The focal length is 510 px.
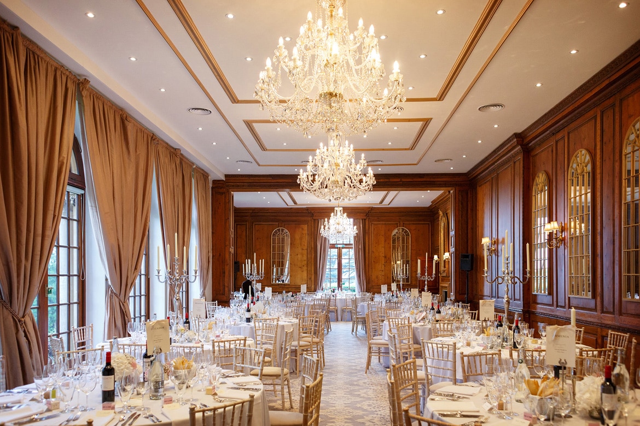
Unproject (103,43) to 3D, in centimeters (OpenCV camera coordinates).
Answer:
(-263, -206, 622)

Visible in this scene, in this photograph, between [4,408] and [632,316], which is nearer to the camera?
[4,408]

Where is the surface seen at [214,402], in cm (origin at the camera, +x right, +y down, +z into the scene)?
(-75, 135, 366)

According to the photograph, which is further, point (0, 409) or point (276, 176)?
point (276, 176)

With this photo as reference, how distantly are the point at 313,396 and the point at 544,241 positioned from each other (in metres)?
7.51

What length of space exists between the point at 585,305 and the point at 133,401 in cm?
690

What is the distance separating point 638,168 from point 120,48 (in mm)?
6749

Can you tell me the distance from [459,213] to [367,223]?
7.84 metres

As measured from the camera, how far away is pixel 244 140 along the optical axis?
1087 centimetres

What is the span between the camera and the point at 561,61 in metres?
6.74

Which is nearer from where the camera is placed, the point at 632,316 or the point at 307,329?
the point at 632,316

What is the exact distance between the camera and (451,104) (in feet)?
27.8

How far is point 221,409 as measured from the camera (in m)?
3.56

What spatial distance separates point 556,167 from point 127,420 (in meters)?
8.31

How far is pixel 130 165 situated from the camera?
28.5ft

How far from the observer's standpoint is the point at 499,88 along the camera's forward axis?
773 centimetres

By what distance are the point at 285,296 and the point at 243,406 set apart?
13831 millimetres

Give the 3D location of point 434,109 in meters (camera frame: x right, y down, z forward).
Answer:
(1.95, -1.78, 8.78)

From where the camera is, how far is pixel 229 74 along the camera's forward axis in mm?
7246

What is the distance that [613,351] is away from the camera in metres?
5.80

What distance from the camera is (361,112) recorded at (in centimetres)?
564

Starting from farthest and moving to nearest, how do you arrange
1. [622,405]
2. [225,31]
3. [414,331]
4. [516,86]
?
[414,331]
[516,86]
[225,31]
[622,405]

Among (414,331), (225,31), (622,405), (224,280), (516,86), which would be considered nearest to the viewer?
(622,405)
